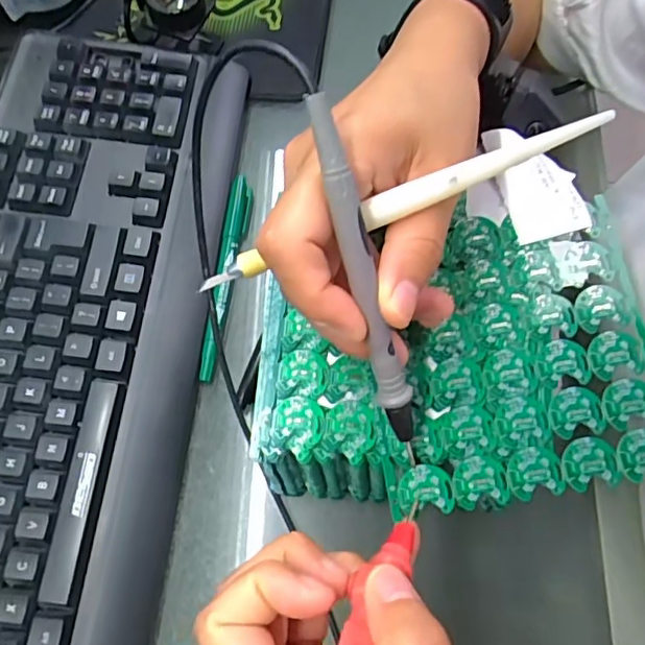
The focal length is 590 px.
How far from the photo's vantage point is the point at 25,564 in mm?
293

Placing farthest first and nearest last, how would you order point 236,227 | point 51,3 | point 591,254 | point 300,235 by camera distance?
point 51,3
point 236,227
point 591,254
point 300,235

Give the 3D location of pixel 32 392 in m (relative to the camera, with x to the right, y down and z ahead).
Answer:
(-0.157, 0.038, 0.321)

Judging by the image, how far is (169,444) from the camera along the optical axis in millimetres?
365

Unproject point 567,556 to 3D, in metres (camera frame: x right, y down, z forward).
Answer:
(0.130, 0.124, 0.313)

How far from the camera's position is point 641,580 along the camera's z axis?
1.029 ft

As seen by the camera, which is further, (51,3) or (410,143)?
(51,3)

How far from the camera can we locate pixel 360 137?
19.6cm

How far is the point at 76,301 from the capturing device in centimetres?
34.3

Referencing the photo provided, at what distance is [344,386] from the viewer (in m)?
0.251

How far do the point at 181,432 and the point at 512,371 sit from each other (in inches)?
8.38

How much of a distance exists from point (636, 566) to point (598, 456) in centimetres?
12.5

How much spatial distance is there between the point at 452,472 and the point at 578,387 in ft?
0.206

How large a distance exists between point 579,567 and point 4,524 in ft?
0.976

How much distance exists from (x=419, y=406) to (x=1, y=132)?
12.52 inches

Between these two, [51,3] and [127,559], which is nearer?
[127,559]

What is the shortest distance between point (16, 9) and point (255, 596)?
46.3 centimetres

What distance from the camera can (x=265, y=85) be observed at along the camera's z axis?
42.8cm

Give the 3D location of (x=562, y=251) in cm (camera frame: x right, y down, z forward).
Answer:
(10.5, -3.1, 25.9)

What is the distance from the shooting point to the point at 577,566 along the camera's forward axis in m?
0.312

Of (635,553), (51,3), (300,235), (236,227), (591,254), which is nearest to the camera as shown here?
(300,235)

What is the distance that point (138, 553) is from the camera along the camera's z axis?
0.338m

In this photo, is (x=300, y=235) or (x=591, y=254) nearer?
(x=300, y=235)
